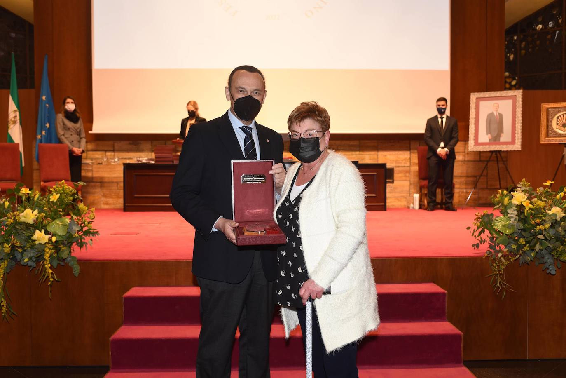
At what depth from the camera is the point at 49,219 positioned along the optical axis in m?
3.14

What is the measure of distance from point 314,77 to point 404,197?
2269 mm

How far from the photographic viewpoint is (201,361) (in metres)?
1.95

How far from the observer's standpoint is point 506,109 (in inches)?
279

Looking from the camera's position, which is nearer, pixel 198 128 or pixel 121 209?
pixel 198 128

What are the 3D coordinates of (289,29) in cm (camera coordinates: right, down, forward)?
(9, -228, 724)

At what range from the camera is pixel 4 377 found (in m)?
3.11

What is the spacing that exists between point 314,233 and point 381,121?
601 cm

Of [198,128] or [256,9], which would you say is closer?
[198,128]

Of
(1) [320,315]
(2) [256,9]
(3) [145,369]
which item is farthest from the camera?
(2) [256,9]

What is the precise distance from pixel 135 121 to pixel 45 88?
1.30m

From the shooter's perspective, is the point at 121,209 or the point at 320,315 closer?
the point at 320,315

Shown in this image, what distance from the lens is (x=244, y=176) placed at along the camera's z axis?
1.77m

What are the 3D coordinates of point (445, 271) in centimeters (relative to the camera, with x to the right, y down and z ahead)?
(107, 55, 335)

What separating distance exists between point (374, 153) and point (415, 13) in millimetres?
2097

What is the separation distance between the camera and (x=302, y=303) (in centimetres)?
179

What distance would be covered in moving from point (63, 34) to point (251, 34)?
278 centimetres

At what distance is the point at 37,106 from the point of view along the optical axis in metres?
7.40

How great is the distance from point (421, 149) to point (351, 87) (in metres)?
1.34

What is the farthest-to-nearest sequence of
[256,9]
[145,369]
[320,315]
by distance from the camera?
[256,9] → [145,369] → [320,315]

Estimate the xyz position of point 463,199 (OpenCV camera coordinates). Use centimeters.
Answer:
(275, 16, 773)

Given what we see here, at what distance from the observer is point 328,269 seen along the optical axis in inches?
66.6

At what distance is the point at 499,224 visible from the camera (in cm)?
316
